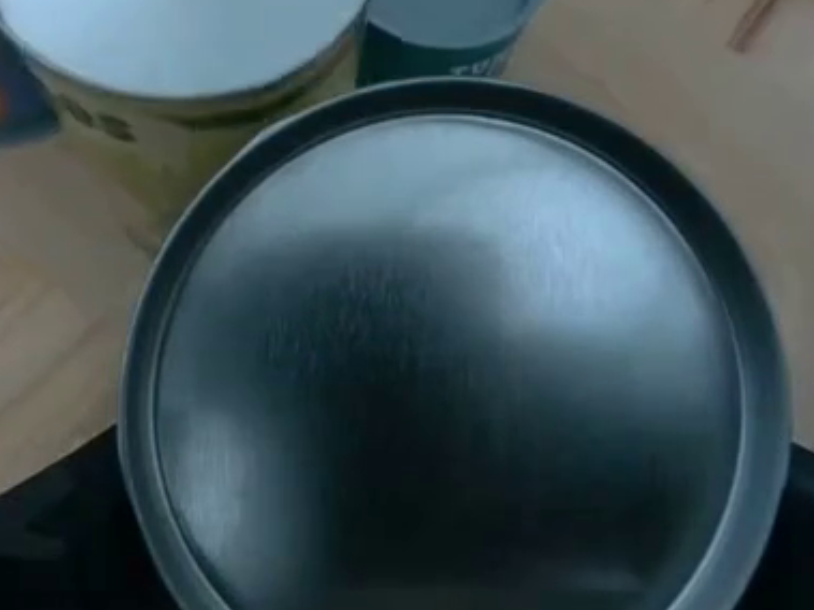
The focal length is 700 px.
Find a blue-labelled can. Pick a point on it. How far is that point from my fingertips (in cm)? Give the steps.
Where the fingertips would meet: at (436, 418), depth ≈ 11.0 cm
Blue-labelled can: at (454, 374), depth ≈ 7.5 cm
Ahead = object depth − fingertip depth = 7.5 − 11.0 = -3.5 cm
Right of the fingertips ≈ -0.1 cm
Down from the fingertips ≈ -1.1 cm
Total distance = √(ahead² + right² + down²) = √((-3.5)² + (-0.1)² + (-1.1)²) = 3.7 cm
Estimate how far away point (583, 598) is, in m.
0.070
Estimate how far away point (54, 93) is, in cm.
11.7
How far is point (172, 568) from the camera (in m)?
0.070
